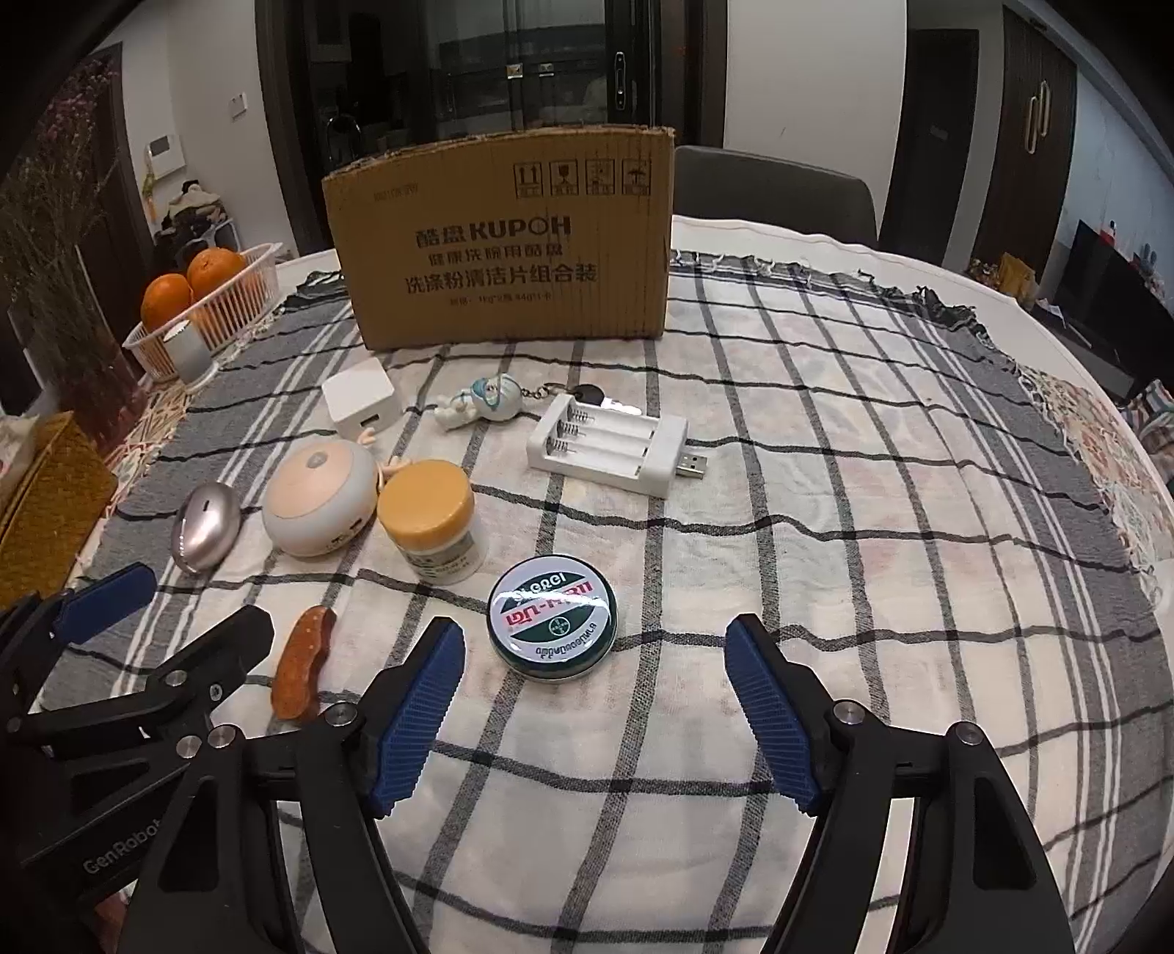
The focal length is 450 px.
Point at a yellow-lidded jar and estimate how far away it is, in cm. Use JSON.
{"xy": [425, 511], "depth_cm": 16.8}
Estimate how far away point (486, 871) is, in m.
0.115
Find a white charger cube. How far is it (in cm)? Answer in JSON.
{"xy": [360, 395], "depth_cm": 25.0}
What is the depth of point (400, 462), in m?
0.223
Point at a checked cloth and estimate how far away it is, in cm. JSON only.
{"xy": [890, 501], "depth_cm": 21.3}
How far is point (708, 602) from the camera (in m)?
0.182
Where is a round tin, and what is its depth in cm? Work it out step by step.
Pixel: (552, 614)
Edge pixels: (486, 617), (617, 617)
Size in pixels = 617 − 486 = 131 px
True size ≈ 4.8 cm
Depth = focal length × true size / size in pixels = 450 × 4.8 / 131 = 16.5 cm
